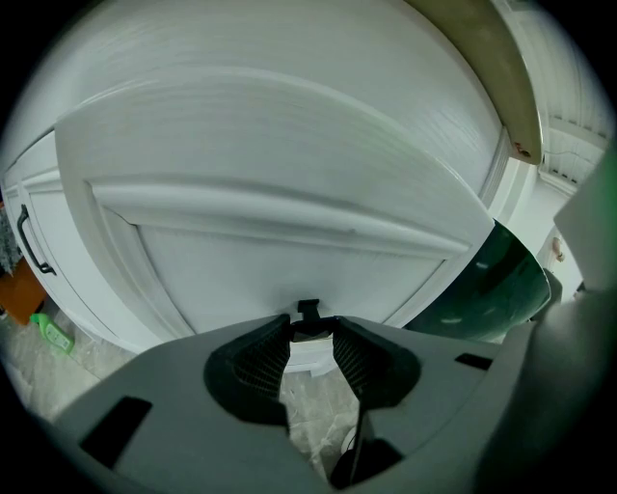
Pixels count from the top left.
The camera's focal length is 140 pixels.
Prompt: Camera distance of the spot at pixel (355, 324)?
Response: Close to 79 mm.

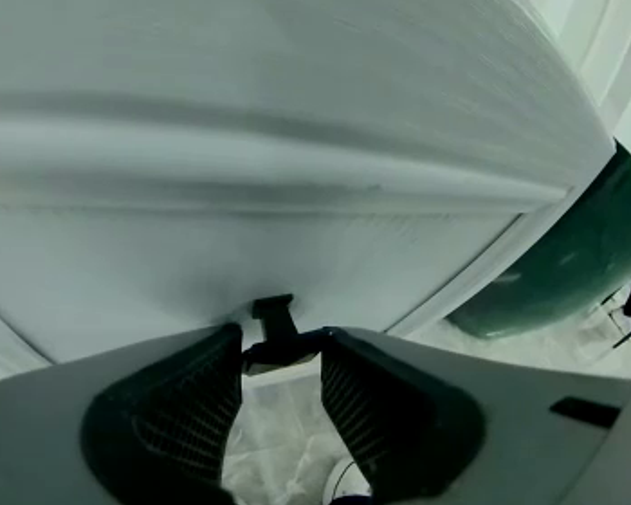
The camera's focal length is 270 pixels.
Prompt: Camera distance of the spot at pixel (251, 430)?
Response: Close to 472 mm.

